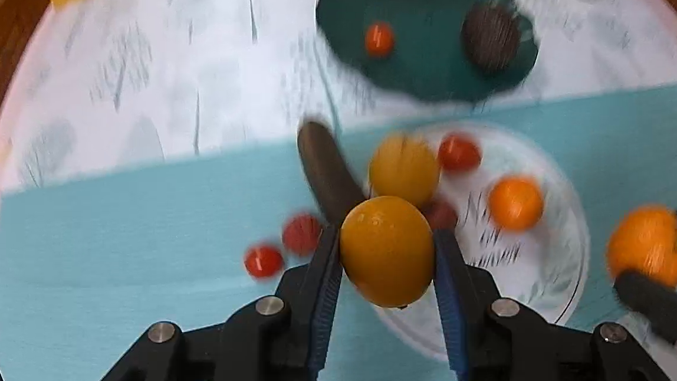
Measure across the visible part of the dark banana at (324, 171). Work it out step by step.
True size ≈ 3.2 cm
Edge pixels: (306, 181), (345, 161)
Apparent size = √((345 - 306)² + (181 - 161)²) = 44 px
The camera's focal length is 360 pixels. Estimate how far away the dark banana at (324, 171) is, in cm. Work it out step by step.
Depth = focal length × true size / apparent size = 360 × 3.2 / 44 = 26.2 cm
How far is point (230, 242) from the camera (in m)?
0.25
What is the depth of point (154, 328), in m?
0.07
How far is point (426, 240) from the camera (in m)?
0.11
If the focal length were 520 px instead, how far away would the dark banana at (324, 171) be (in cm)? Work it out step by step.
Depth = focal length × true size / apparent size = 520 × 3.2 / 44 = 37.8 cm
